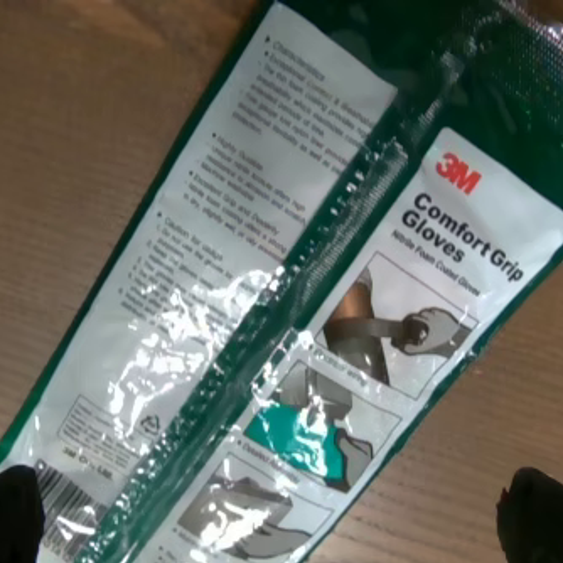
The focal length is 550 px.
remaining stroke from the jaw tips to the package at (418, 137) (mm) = 114
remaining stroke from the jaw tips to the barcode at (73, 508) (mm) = 93
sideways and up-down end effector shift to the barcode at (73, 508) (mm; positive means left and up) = [+79, -101]
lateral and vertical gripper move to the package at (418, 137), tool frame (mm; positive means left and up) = [-50, +43]
